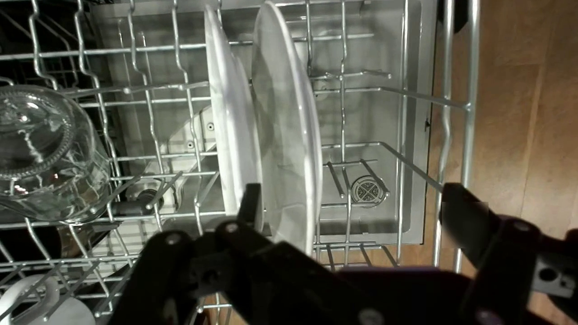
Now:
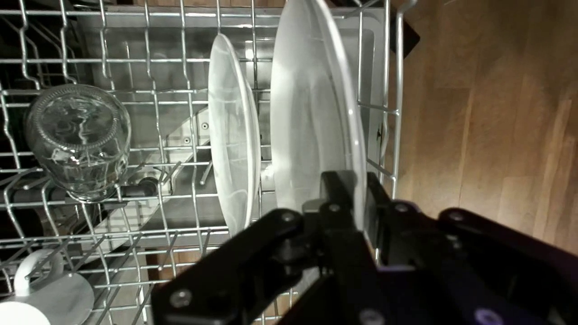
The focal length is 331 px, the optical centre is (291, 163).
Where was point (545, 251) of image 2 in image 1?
on the gripper
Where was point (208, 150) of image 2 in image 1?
[215, 156]
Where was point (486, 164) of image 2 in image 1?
[558, 153]
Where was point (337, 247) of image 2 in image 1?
on the gripper
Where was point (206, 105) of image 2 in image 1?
[209, 102]
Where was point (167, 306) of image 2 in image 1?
on the gripper
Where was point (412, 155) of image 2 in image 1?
hidden
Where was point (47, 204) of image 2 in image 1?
[31, 225]
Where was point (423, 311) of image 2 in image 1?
on the gripper
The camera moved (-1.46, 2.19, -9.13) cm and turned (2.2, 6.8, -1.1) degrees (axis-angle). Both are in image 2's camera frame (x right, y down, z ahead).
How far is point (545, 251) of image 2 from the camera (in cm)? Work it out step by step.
In image 1: it moves with the camera, so can't triangulate
Estimated depth ≈ 10.2 cm
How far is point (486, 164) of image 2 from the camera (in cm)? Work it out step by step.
In image 1: (558, 153)
Lens distortion: small
Corrected for the turn = (558, 153) rotated by (-2.2, -6.8, 1.1) degrees = (499, 170)
Disparity in x = 499 - 486 = 13 px
Pixels from centre = 499 - 291 = 208 px
Depth = (focal length × move right - pixels from centre × move ahead) / disparity = (331 × (-1.46) - 208 × (-9.13)) / 13 = (-483.26 - (-1899.04)) / 13 = 1415.78 / 13 = 108.9 cm
